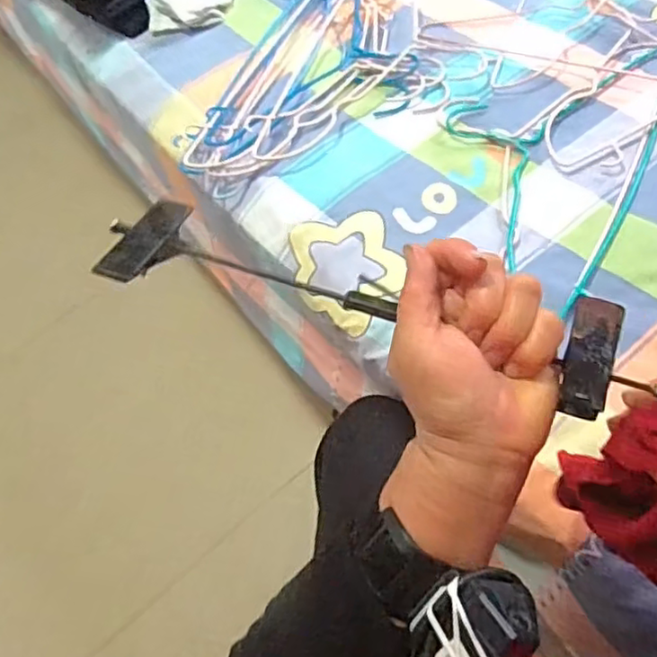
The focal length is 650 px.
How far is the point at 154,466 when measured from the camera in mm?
1180

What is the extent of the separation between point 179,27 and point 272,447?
0.684m

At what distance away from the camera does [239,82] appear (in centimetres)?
83.8

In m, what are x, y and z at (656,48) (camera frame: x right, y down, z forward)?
(0.416, -0.356, 0.755)

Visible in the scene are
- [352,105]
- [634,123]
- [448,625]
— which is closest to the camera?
[448,625]

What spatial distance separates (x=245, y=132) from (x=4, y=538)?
0.819 meters

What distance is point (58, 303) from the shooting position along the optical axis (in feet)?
5.553

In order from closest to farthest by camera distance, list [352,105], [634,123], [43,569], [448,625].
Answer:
[448,625]
[634,123]
[352,105]
[43,569]

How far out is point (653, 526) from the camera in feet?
1.073

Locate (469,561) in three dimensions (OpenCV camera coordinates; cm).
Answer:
(6.8, 10.9, 31.3)

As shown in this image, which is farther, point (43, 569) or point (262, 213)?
point (43, 569)

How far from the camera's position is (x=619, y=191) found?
66.9 centimetres

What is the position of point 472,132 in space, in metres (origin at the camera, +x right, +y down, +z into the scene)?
(0.174, -0.237, 0.752)

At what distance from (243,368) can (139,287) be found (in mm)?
244

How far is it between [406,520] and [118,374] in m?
1.003

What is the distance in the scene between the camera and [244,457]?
115.3cm

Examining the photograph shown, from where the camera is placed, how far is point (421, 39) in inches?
32.44

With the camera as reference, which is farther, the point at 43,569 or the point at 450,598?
the point at 43,569

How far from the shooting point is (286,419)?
45.25 inches

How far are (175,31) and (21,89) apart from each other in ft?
3.467

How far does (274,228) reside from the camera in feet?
2.486

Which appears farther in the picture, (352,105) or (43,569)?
(43,569)

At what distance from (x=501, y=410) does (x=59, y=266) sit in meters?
1.626
